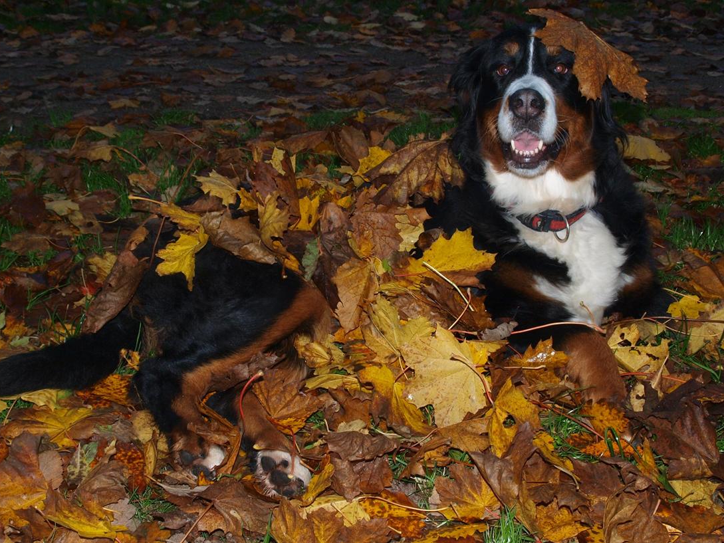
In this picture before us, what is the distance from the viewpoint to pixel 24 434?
2712mm

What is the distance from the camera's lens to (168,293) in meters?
3.49

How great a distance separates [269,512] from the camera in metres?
2.65

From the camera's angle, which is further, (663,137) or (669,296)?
(663,137)

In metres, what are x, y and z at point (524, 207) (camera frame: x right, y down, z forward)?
(0.82, -0.33, 3.83)

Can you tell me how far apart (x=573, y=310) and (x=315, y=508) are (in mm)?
1708

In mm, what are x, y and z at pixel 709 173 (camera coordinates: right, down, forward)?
(2478, -701, 5413)

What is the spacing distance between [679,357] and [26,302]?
10.8 ft

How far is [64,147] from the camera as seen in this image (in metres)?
6.36

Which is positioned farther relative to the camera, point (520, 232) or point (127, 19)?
point (127, 19)

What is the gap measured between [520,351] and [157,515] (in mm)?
1745

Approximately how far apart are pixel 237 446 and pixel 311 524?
0.65 meters

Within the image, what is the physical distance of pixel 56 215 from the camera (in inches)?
196

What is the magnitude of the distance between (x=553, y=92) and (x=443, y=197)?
76 centimetres

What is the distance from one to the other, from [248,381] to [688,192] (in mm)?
3466

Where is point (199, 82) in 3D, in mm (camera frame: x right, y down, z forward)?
(-1941, -2259, 9052)

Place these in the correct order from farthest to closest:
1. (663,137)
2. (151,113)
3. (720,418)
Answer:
(151,113) > (663,137) > (720,418)

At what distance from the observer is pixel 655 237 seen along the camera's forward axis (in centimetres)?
446

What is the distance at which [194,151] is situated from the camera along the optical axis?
5.96m

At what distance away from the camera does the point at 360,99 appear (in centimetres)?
807

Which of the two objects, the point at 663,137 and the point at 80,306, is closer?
the point at 80,306

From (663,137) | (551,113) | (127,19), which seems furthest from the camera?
(127,19)

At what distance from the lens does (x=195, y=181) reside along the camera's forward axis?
17.1 feet
